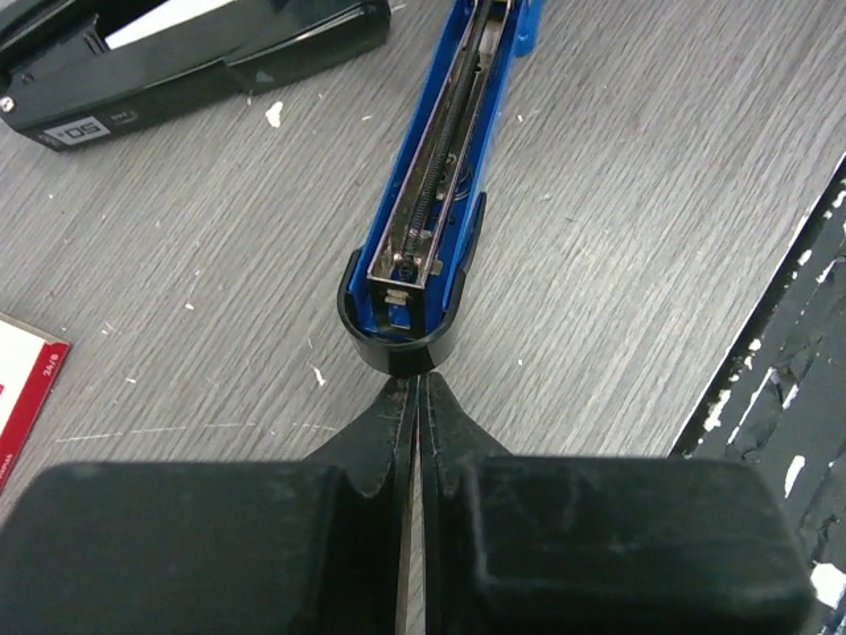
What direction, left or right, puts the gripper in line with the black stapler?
left
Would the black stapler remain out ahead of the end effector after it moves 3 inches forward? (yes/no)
Yes
